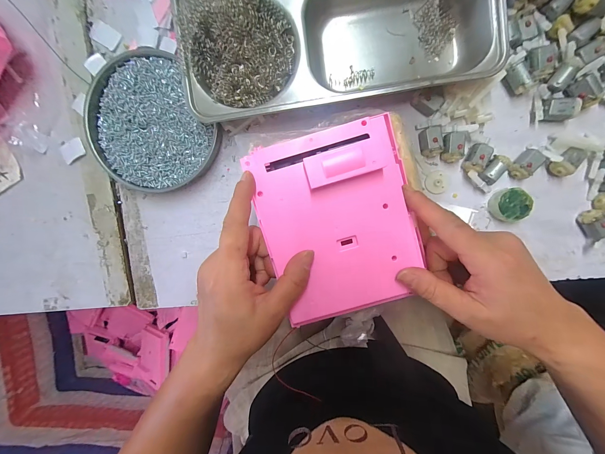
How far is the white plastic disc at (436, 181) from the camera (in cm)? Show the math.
Edges: (436, 170), (436, 194)
Real size ≈ 2.5 cm
Apparent size = 194 − 170 = 24 px
Focal length ≈ 260 px
Depth = focal length × real size ÷ apparent size = 260 × 2.5 ÷ 24 = 27.1 cm
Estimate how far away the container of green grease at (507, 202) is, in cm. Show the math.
Edges: (487, 204), (533, 204)
Real size ≈ 4.7 cm
Apparent size = 533 − 487 = 46 px
Depth = focal length × real size ÷ apparent size = 260 × 4.7 ÷ 46 = 26.6 cm
